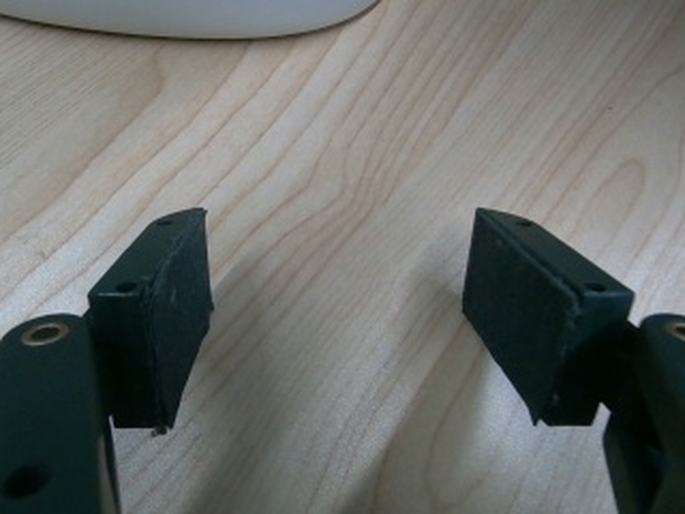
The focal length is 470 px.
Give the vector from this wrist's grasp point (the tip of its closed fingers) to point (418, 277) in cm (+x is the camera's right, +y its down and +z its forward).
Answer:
(1.6, 0.3, 0.1)

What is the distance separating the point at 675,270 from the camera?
0.12 meters

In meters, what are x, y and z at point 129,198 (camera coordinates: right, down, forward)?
(-0.055, -0.015, 0.116)

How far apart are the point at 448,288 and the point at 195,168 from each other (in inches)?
2.83

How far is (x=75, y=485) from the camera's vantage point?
0.04 metres

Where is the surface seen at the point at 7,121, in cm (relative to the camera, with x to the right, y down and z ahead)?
(-9.5, -3.9, 12.4)

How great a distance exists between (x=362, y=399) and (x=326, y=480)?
0.02m

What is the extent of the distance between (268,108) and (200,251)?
62mm

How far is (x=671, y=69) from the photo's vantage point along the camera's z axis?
15.1cm

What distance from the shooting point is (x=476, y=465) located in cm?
9.5

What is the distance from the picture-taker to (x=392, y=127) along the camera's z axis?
0.13 meters

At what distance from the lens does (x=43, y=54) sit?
0.445 feet

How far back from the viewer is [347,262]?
11.3 cm

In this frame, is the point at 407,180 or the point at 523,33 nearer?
the point at 407,180

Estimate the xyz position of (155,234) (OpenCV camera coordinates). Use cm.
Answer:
(-3.3, -0.4, 7.9)

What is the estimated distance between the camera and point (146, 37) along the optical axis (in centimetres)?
14.1

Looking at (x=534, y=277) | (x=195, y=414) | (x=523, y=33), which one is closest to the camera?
(x=534, y=277)

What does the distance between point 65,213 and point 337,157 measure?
2.84 inches

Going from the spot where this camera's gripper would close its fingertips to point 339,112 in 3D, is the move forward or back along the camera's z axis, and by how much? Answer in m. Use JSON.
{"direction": "forward", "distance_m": 0.022}

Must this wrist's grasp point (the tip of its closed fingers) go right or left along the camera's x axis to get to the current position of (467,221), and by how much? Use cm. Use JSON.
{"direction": "right", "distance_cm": 3.0}

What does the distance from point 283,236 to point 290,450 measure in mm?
49

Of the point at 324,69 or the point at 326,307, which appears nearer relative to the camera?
the point at 326,307

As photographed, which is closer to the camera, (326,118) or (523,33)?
(326,118)

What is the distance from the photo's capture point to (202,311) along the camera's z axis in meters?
0.09

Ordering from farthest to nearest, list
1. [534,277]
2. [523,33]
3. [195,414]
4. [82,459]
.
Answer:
[523,33] → [195,414] → [534,277] → [82,459]

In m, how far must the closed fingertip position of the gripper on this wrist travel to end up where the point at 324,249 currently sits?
0.008

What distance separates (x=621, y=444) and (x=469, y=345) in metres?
0.04
